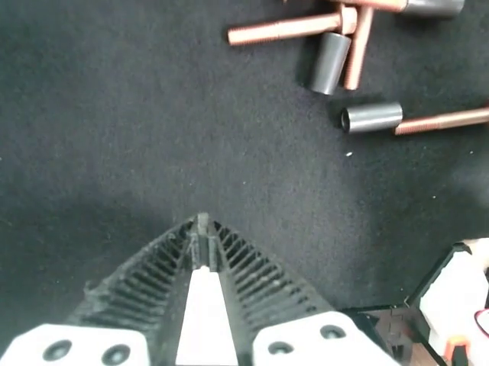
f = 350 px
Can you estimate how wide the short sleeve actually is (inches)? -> 0.6 inches.
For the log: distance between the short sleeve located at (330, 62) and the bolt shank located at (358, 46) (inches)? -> 0.8 inches.
